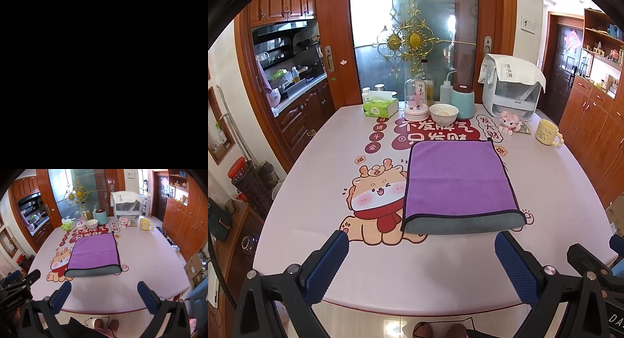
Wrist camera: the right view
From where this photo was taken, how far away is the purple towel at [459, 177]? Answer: Approximately 46.6 centimeters.
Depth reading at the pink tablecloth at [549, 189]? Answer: Approximately 42.6 centimeters.
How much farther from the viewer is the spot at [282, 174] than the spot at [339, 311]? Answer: Approximately 55.0 centimeters.
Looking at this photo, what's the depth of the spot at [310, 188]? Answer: Approximately 46.1 centimeters.
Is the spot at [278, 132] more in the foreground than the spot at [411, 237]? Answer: No.
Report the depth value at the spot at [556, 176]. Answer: Approximately 46.5 centimeters.
